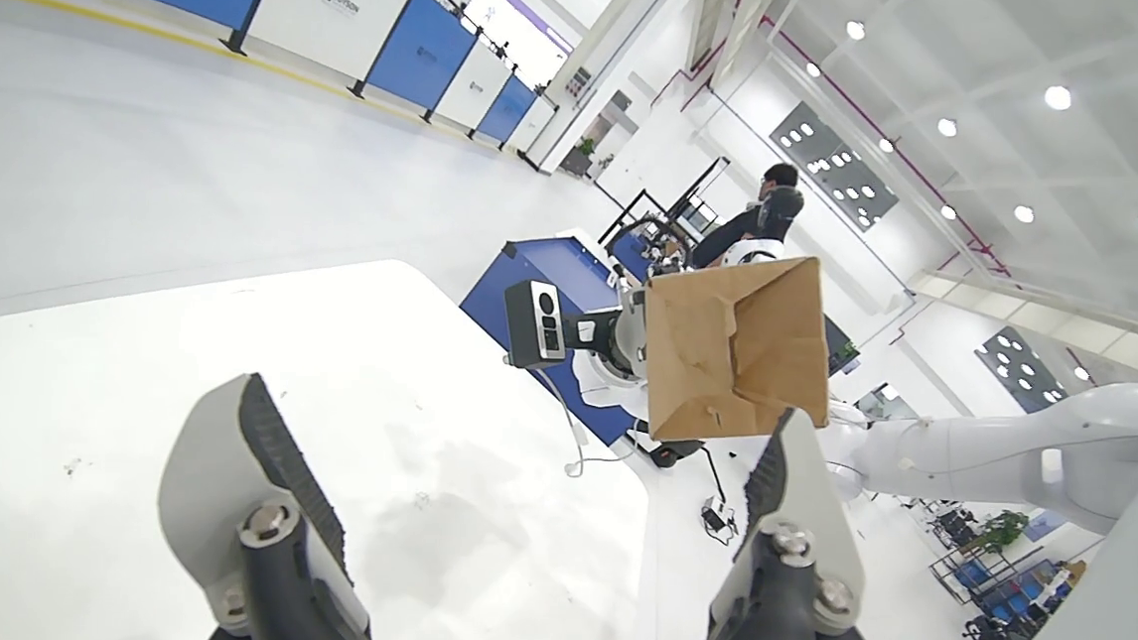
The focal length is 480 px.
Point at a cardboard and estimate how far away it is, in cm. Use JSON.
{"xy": [737, 348], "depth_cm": 22.7}
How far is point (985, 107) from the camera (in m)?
4.140
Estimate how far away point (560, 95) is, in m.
5.795
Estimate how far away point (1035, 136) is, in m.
3.898
